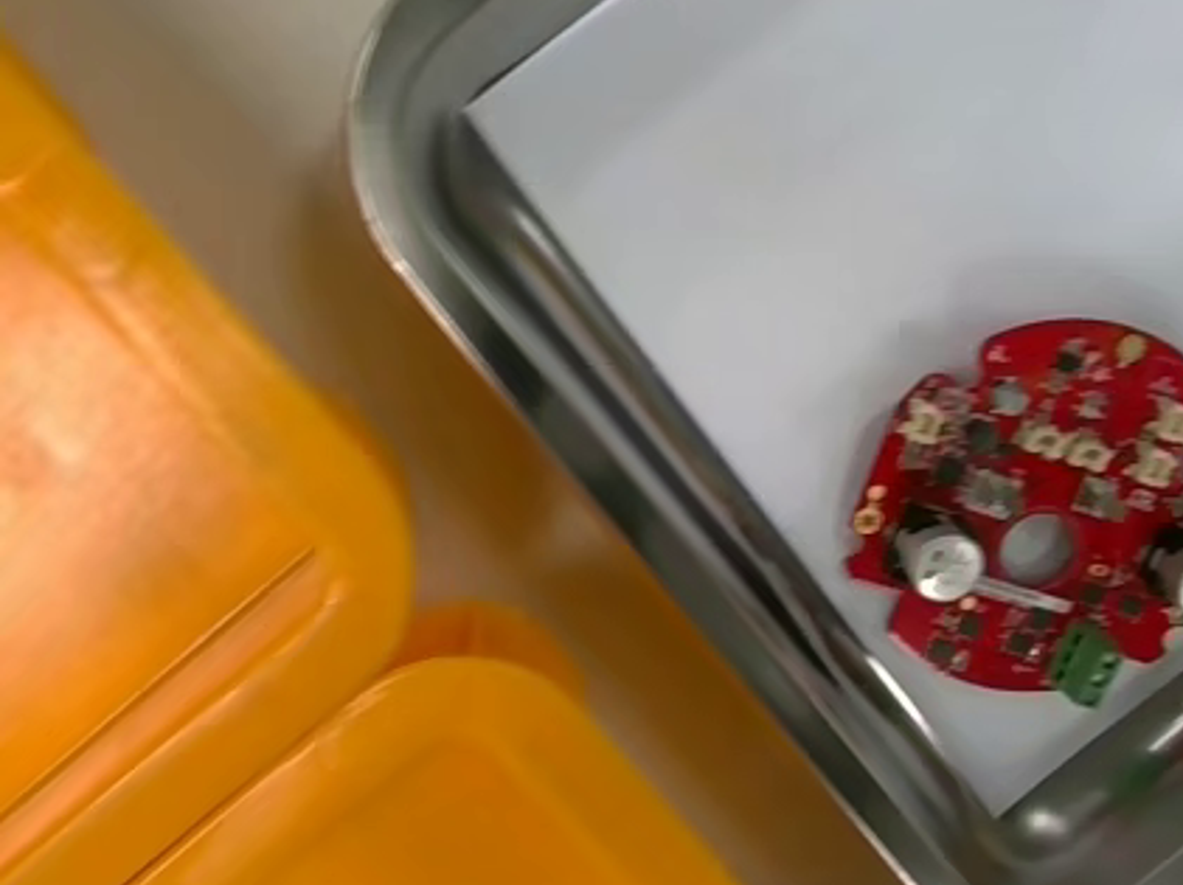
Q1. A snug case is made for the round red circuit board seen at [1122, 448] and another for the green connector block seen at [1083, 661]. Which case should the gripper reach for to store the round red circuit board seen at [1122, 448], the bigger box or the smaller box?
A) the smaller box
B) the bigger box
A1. B

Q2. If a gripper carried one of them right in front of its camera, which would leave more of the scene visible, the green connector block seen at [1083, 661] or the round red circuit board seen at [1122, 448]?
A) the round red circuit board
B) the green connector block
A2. B

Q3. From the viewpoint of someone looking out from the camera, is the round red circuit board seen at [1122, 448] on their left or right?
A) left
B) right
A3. B

